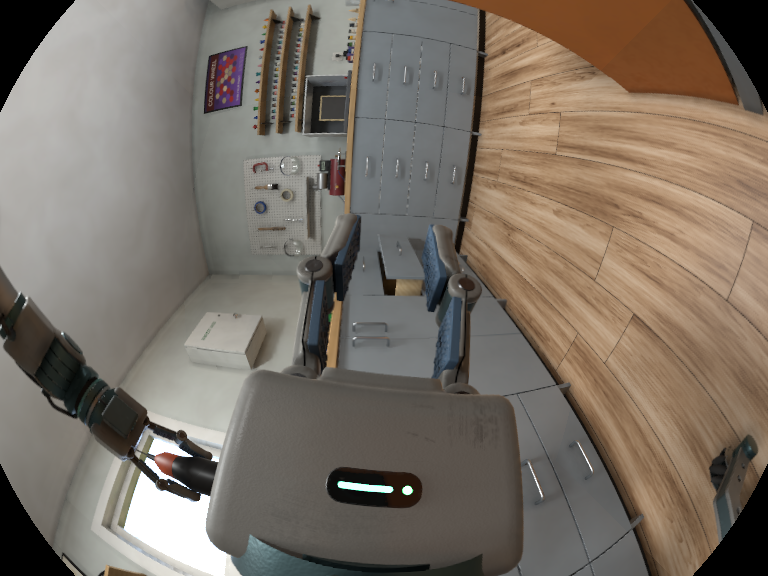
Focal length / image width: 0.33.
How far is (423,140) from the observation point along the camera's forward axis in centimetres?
141.0

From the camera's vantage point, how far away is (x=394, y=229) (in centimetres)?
170.2

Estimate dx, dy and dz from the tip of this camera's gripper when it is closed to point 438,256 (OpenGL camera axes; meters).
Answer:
(0.021, -0.005, 0.019)

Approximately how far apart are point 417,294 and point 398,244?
1.052 feet

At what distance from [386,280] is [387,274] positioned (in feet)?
2.103

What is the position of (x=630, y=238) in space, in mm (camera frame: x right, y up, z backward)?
(740, 149, -497)

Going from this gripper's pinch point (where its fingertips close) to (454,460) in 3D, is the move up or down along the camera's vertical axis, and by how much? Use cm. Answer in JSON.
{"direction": "down", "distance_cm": 5.6}

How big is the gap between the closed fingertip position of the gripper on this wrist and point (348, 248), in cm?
2.9

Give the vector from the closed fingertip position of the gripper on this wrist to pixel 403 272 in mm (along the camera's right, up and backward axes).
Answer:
(85, 51, -1023)

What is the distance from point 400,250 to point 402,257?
38 mm

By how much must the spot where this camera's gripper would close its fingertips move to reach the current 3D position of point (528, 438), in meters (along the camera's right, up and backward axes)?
(0.401, -0.441, -0.410)

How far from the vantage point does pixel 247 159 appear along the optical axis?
70.31 inches

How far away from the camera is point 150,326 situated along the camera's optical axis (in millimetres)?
1342

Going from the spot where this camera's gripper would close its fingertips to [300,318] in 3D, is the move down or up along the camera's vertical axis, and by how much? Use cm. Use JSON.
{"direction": "down", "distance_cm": 3.1}

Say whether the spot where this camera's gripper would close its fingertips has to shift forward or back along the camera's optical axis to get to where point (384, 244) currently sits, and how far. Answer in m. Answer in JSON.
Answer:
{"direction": "forward", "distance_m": 1.328}

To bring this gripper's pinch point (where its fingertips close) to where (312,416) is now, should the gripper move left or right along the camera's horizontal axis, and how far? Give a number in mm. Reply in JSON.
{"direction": "left", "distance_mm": 20}

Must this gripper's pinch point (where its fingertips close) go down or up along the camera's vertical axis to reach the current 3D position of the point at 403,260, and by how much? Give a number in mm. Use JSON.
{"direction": "up", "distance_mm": 119}

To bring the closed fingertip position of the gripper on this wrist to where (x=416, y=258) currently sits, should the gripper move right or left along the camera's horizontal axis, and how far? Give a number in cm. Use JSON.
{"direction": "right", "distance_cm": 16.6}

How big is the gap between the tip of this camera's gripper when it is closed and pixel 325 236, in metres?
2.201

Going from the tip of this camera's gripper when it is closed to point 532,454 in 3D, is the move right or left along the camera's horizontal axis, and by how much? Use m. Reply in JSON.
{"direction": "right", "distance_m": 0.395}
